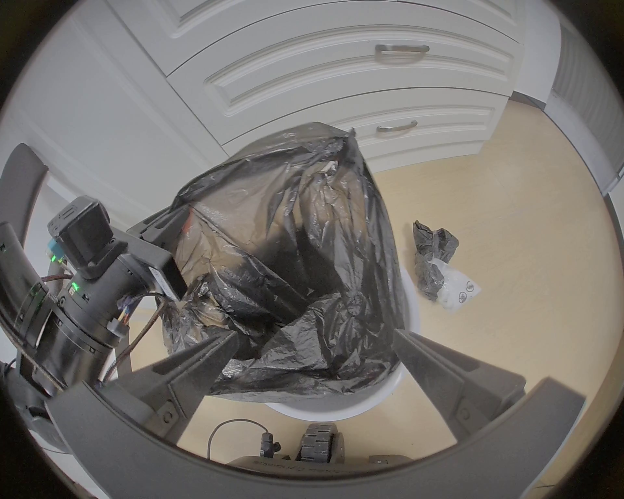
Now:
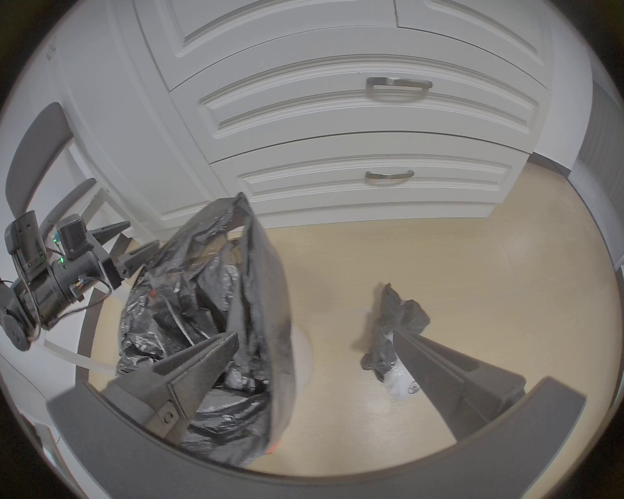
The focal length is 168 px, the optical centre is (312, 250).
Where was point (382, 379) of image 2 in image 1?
[436, 297]
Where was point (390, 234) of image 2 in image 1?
[400, 180]
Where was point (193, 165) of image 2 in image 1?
[202, 152]
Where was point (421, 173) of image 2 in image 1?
[422, 122]
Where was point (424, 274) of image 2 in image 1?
[439, 209]
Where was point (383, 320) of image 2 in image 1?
[423, 250]
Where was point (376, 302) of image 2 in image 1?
[407, 240]
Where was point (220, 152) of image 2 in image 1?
[233, 130]
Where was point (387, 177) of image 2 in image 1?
[395, 129]
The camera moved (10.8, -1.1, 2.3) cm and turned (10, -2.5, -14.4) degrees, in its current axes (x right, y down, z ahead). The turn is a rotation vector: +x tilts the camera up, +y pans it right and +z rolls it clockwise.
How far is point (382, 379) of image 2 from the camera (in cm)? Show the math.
Same point in image 1: (436, 297)
Lens distortion: too large to triangulate
Depth ≈ 23.1 cm
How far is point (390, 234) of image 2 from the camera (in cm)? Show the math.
Same point in image 1: (400, 180)
Lens distortion: too large to triangulate
Depth ≈ 44.4 cm
